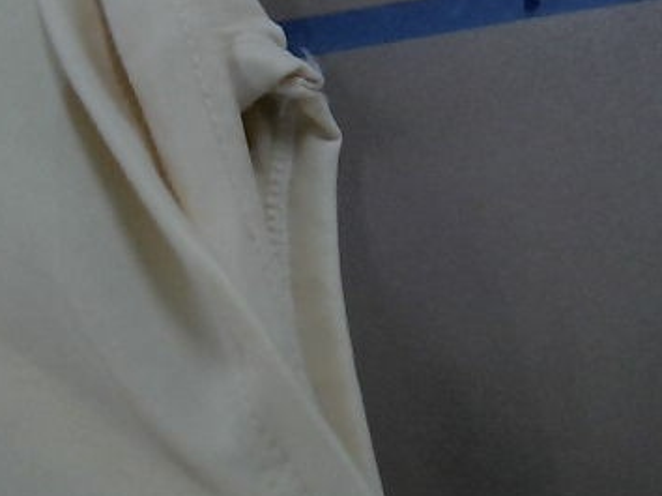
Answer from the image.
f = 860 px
Input: In this image, is the spot at (141,45) over 40 cm away from the camera?
Output: no
Input: depth of the spot at (537,161)
Output: approximately 19.4 cm
Input: Estimate the camera's range to the spot at (53,103).
Output: approximately 19.6 cm
Input: the depth at the spot at (627,133)?
Output: approximately 19.2 cm
Input: What depth would a depth sensor at the camera report for the spot at (201,116)?
Output: approximately 18.4 cm
Input: How far back from the lens is the spot at (331,289)?
Output: approximately 19.1 cm
Input: How far away does the spot at (100,266) sit from the point where this was shot?
Output: approximately 18.3 cm
Input: Say how far the spot at (53,103) is from the spot at (201,116).
Output: approximately 3.6 cm
